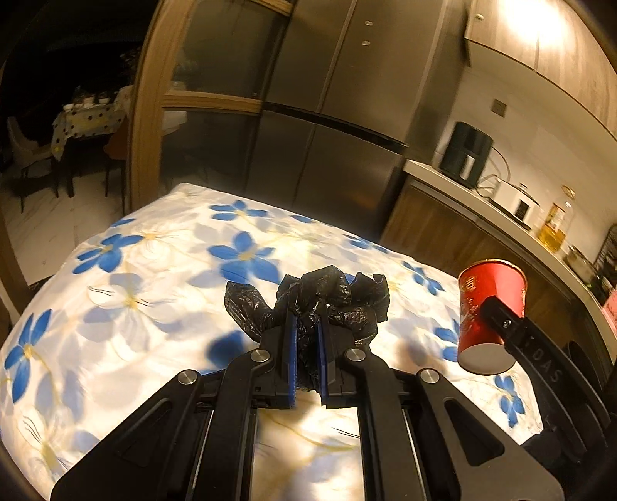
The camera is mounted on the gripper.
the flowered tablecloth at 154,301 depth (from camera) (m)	0.195
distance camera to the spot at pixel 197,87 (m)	0.792
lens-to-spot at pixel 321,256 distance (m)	0.358
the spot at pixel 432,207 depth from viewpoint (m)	0.810
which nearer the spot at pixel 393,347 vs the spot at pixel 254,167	spot at pixel 393,347
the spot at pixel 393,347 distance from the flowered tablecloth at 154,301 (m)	0.259
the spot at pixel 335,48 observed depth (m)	0.678
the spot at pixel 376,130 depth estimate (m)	0.725
